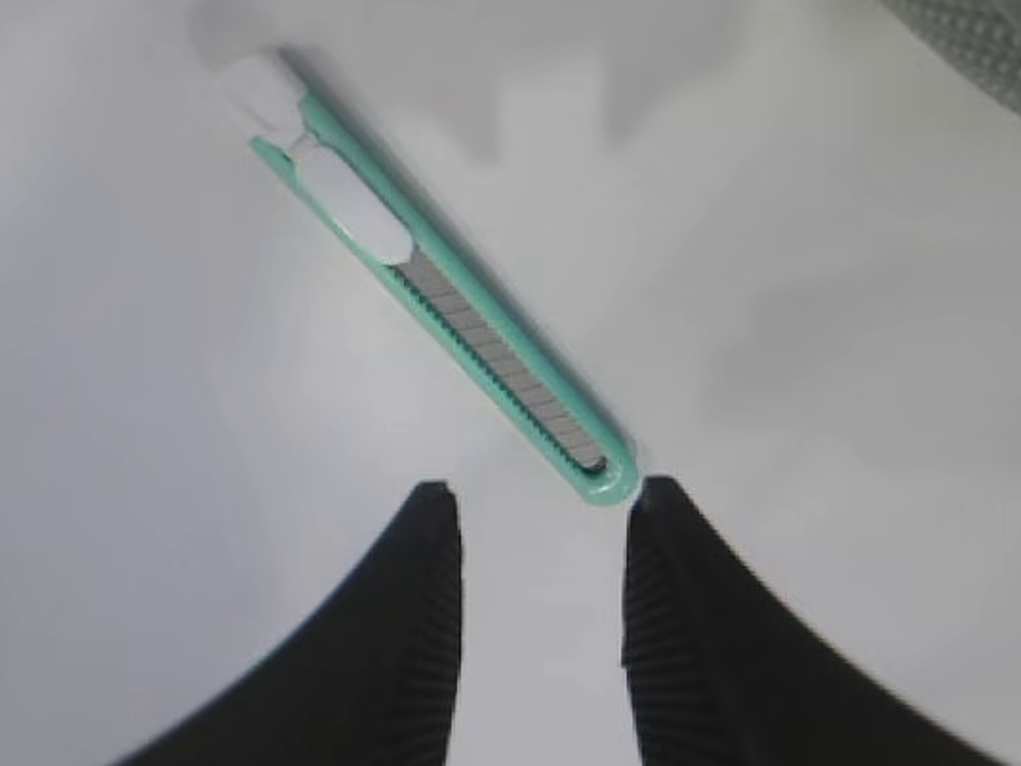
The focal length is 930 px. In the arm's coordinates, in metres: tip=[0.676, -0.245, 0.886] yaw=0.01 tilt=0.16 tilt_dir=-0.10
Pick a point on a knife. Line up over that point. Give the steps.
Knife: at (440, 298)
Spot straight below the gripper: (471, 265)
Error right in the image: about -0.007 m
Error up in the image: about -0.007 m
Image right, in the arm's axes = (cos(yaw), sin(yaw)) = (cos(0.01), sin(0.01)) = (1.000, 0.010)
Image up, in the arm's axes = (-sin(yaw), cos(yaw)) = (-0.010, 1.000)
Move = error right * image right + error up * image up = -0.007 * (1.000, 0.010) + (-0.007) * (-0.010, 1.000) = (-0.007, -0.007) m
Target = tip + move = (0.676, -0.245) + (-0.007, -0.007) = (0.669, -0.252) m
Length of the move = sqrt((-0.007)^2 + (-0.007)^2) = 0.010 m
Already lined up (within 0.02 m)? 0.010 < 0.02, so yes
